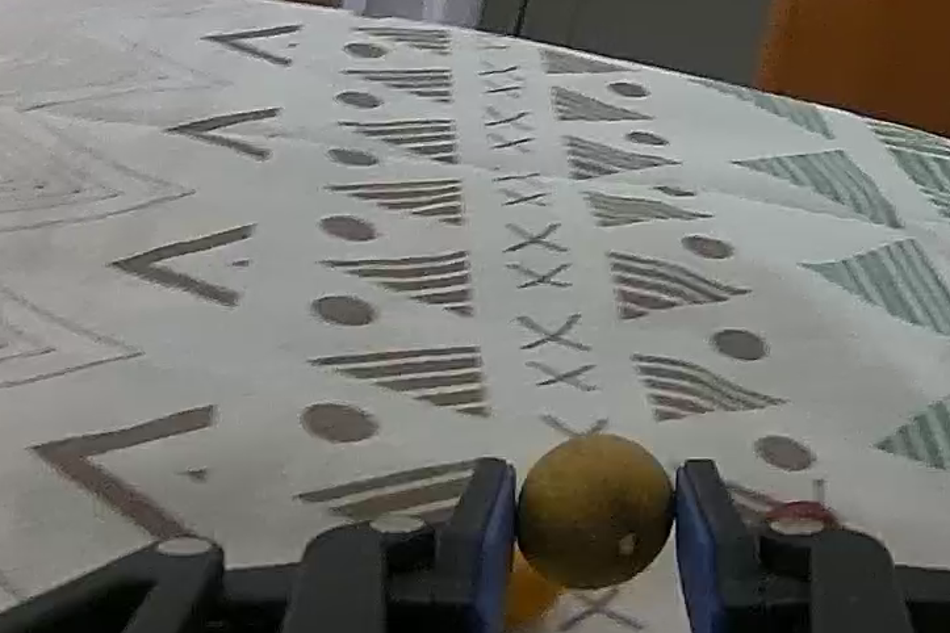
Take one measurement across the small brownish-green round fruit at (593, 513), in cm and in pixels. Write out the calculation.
Physical size: about 2.2 cm
Edges: (593, 435), (593, 589)
Apparent size = 589 - 435 = 154 px
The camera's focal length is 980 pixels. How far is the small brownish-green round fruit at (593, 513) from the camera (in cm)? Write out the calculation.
Distance from the camera = focal length * physical size / apparent size = 980 * 2.2 / 154 = 14.0 cm
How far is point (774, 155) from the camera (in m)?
0.45
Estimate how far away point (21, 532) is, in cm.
18.5
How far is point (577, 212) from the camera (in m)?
0.35
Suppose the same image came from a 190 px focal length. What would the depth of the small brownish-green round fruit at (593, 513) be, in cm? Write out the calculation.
Distance from the camera = focal length * physical size / apparent size = 190 * 2.2 / 154 = 2.7 cm
